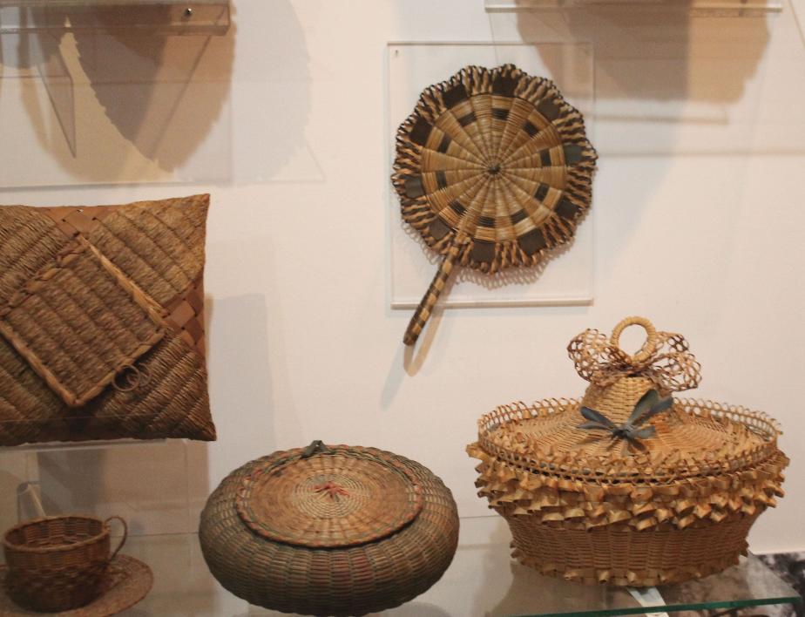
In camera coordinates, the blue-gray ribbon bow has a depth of 4 feet.
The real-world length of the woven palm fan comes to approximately 1 foot.
